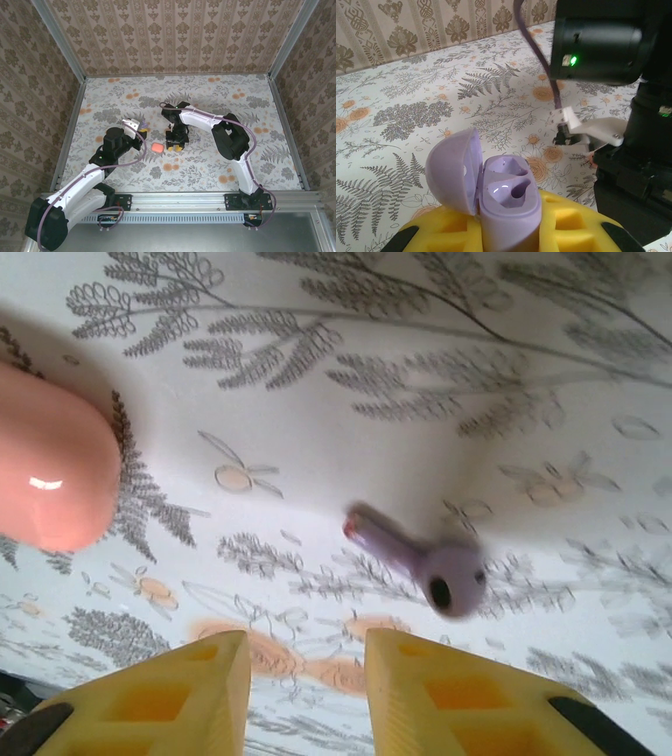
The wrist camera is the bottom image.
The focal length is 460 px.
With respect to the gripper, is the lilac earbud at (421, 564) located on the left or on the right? Right
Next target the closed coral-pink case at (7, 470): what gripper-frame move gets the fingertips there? Left: 0.057 meters, then up: 0.036 meters, then forward: 0.009 meters
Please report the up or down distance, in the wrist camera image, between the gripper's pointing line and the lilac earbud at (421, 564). Up: 0.010 meters
